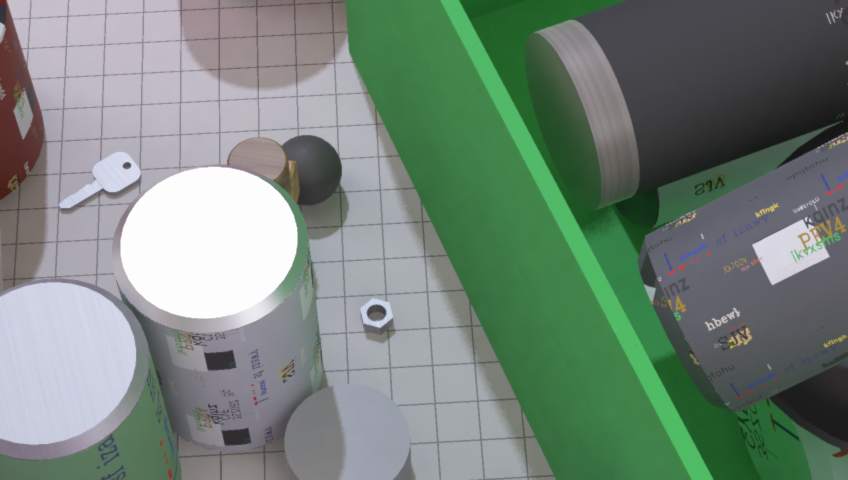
camera range to the can @ (x=222, y=302) - 705 mm
camera range to point (x=456, y=271) - 836 mm
camera range to the ball @ (x=314, y=168) - 833 mm
camera range to the key @ (x=107, y=180) - 861 mm
camera range to the nut @ (x=373, y=308) - 826 mm
camera range to point (x=530, y=128) - 874 mm
lens-to-point (x=518, y=237) distance - 710 mm
